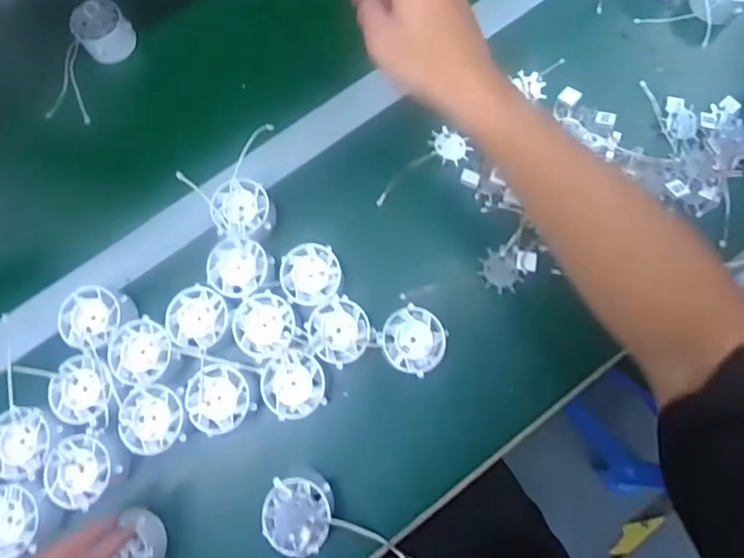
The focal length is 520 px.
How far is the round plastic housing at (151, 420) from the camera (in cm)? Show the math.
Endpoints: (151, 384), (150, 456)
Physical size ≈ 5.6 cm
Apparent size = sqrt((151 - 150)^2 + (456 - 384)^2) = 72 px
Distance = focal length * physical size / apparent size = 520 * 5.6 / 72 = 40.4 cm
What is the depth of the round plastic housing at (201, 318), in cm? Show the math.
Endpoints: (199, 283), (199, 351)
Physical size ≈ 5.5 cm
Apparent size = 351 - 283 = 68 px
Distance = focal length * physical size / apparent size = 520 * 5.5 / 68 = 42.1 cm
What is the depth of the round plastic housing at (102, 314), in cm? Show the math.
Endpoints: (58, 317), (138, 317)
Physical size ≈ 6.7 cm
Apparent size = 138 - 58 = 80 px
Distance = focal length * physical size / apparent size = 520 * 6.7 / 80 = 43.5 cm
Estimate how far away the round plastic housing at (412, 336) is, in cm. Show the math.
Endpoints: (383, 325), (443, 355)
Physical size ≈ 5.4 cm
Apparent size = sqrt((443 - 383)^2 + (355 - 325)^2) = 67 px
Distance = focal length * physical size / apparent size = 520 * 5.4 / 67 = 41.9 cm
